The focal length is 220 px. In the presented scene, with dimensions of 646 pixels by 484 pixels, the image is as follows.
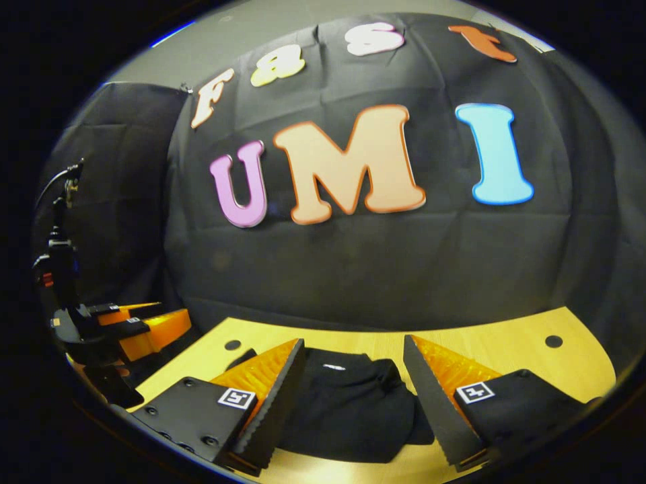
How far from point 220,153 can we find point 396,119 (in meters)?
0.60

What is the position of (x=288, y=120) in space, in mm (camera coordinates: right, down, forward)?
(-112, -412, 568)

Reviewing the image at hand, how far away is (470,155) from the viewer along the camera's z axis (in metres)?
0.40

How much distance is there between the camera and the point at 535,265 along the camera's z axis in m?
0.36

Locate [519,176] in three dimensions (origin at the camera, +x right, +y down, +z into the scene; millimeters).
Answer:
(456, -198, 352)

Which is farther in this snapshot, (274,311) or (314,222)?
(274,311)

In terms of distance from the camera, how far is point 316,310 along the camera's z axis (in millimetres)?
651

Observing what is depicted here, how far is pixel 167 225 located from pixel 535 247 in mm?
1388

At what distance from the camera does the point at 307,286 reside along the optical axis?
0.65 m

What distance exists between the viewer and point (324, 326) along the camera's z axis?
652 millimetres

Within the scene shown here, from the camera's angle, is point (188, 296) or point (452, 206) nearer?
point (452, 206)

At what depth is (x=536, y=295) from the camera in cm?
36.5

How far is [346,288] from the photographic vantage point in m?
0.59

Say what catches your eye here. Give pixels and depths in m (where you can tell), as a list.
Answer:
- table [527, 349]
- garment [345, 411]: 0.249 m

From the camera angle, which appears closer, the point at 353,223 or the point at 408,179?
the point at 408,179

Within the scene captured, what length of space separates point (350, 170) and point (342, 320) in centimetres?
47.5

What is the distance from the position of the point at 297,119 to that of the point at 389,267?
54.2 centimetres

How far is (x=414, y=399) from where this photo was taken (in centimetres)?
25.0
